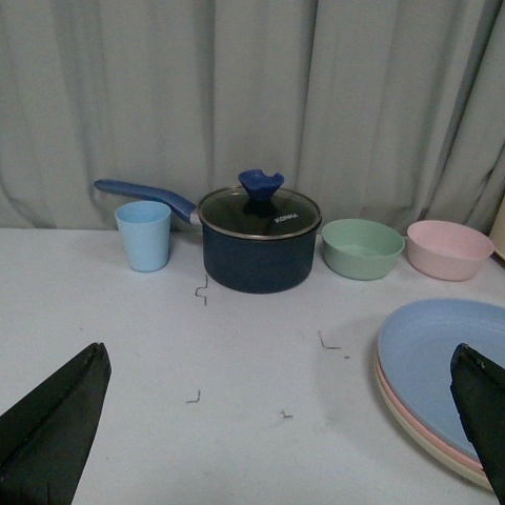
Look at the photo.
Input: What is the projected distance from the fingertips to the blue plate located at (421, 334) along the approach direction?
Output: roughly 28.9 centimetres
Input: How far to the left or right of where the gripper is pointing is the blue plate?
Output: 20.5 centimetres right
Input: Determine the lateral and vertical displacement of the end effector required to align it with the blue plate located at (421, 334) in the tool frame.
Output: 20.5 centimetres right, then 24.1 centimetres down
